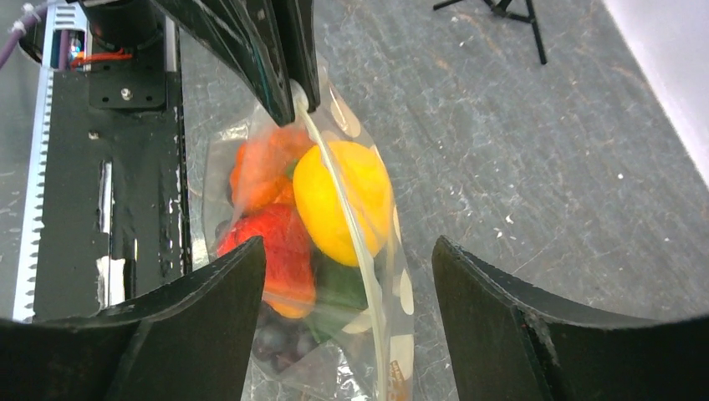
Where along the depth axis is pixel (411, 156), counting from the camera?
Answer:
43.0 cm.
Where along the depth axis is pixel (470, 266), counting from the camera?
Answer:
10.7 cm.
Where along the depth axis is pixel (701, 179), counting from the camera?
Answer:
52.7 cm.
Where along the depth axis is pixel (557, 156), counting from the camera?
Answer:
48.0 cm.
Where along the depth axis is pixel (172, 222), counting from the camera?
Answer:
34.3 cm.
Where along the depth axis is pixel (698, 124), counting from the camera?
Answer:
54.9 cm.
Pixel (213, 32) — depth?
Answer:
15.1 cm.
Q: distance between pixel (172, 222) and pixel (470, 266)?
Answer:
31.4 cm.
